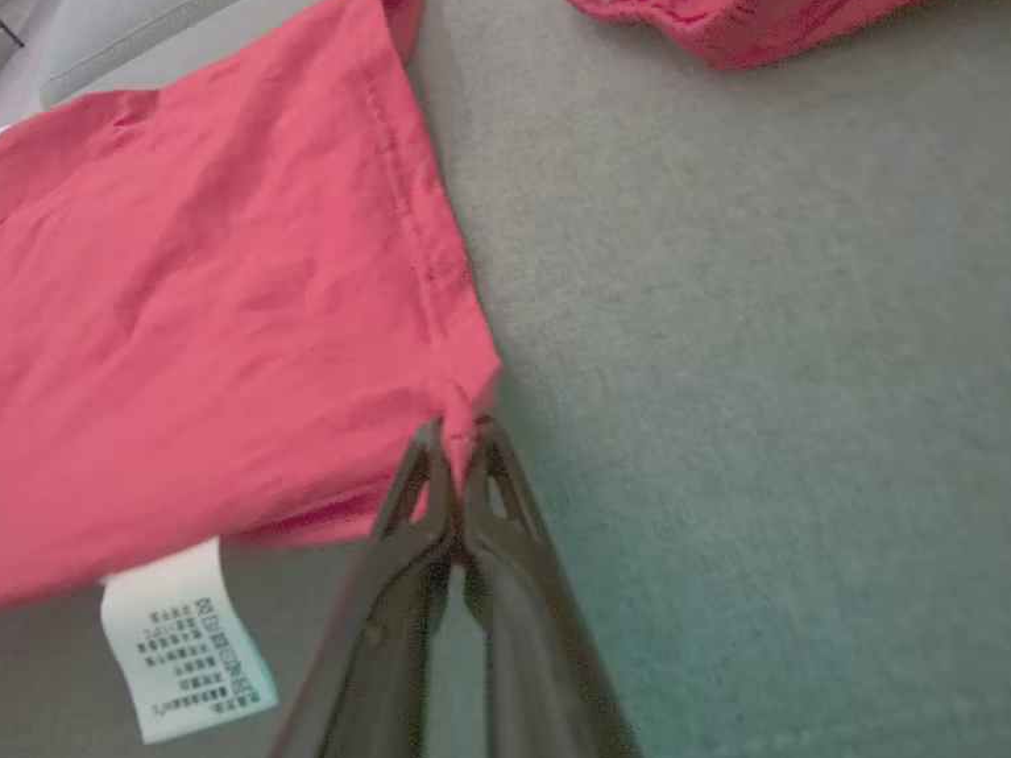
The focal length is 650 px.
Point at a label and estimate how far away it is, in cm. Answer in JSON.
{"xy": [202, 684], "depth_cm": 11.7}
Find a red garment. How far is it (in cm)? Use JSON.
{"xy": [137, 368], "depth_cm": 21.8}
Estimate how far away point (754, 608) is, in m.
0.146
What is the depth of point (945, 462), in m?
0.141
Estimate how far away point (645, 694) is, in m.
0.149
